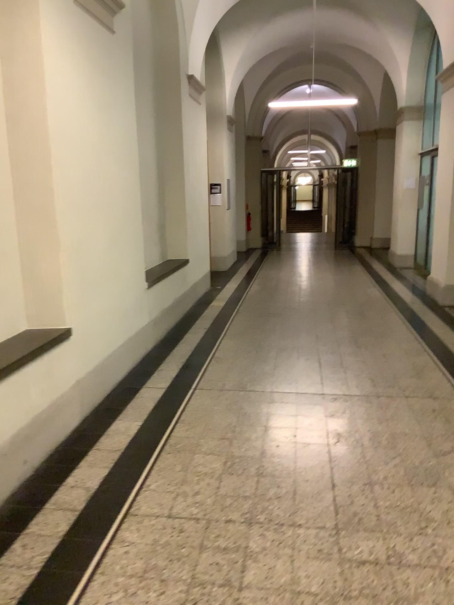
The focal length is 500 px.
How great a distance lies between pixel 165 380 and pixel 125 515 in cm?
183

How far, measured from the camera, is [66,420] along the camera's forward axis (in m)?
3.31

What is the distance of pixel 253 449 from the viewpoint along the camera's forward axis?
121 inches

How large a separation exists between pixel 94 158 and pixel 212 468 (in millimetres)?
2330

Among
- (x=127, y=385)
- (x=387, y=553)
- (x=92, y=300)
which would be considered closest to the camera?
(x=387, y=553)

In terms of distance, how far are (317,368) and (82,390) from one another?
2.02m

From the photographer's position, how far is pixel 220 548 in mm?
2215

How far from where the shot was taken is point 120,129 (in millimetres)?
4285

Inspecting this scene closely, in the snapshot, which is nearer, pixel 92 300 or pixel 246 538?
pixel 246 538

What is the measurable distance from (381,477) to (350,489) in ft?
0.71

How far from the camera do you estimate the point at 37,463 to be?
294 cm

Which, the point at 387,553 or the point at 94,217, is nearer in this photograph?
the point at 387,553

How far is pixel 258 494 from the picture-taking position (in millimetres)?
2613

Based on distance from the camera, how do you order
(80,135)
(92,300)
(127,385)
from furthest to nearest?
(127,385)
(92,300)
(80,135)

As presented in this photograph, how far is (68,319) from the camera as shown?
3.29 meters

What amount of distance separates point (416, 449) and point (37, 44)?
10.7 feet

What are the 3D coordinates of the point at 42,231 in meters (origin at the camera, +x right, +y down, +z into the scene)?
(-1.15, -0.40, 3.15)

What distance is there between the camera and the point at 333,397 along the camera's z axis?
12.6 feet

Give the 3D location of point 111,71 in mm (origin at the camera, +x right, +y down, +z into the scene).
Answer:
(-916, -1794, 4016)

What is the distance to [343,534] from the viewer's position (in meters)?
2.29

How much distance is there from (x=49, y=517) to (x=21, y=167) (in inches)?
79.2

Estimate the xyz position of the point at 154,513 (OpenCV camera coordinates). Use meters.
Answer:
(-0.36, 1.07, 2.47)

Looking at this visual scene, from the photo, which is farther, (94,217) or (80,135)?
(94,217)
